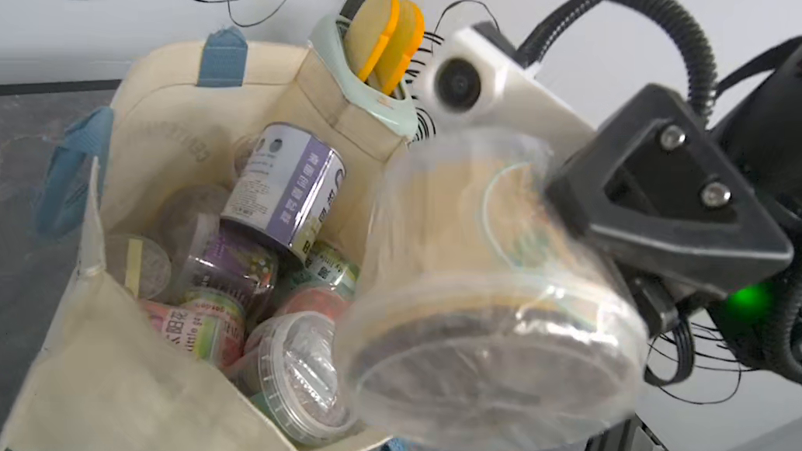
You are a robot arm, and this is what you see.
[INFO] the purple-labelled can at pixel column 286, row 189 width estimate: 7 cm.
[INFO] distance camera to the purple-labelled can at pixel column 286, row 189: 38 cm.
